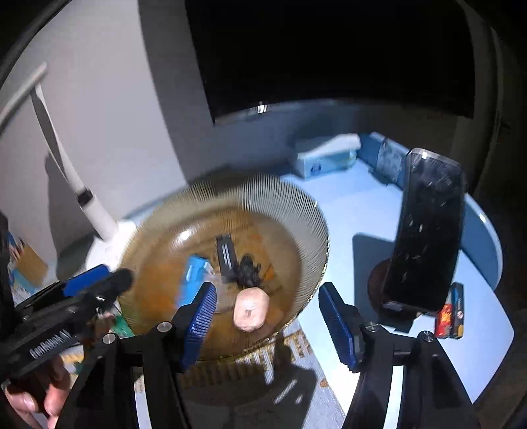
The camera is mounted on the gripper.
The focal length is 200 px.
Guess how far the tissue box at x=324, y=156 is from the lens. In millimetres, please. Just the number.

376

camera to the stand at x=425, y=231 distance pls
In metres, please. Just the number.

0.148

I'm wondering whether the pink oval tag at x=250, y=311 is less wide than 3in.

Yep

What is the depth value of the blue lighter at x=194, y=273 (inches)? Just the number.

9.3

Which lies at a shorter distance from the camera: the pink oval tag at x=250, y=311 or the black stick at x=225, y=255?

pink oval tag

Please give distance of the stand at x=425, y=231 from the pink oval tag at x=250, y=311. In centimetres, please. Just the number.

20.1

